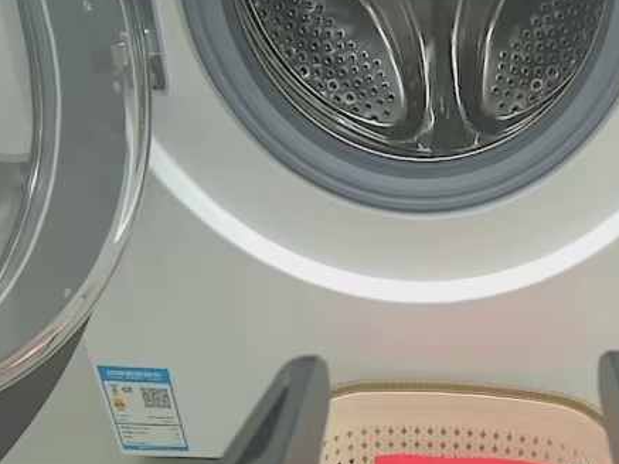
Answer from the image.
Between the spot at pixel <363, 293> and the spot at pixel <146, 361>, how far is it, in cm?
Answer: About 20.7 centimeters
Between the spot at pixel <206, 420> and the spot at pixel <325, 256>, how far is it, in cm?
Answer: About 20.2 centimeters
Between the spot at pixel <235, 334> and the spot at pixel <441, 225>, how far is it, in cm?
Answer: About 20.5 centimeters
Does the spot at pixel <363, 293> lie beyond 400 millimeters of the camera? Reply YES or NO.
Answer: YES
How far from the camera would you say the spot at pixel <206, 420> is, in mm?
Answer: About 666 millimeters
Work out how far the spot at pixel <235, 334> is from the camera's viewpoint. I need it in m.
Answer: About 0.626 meters
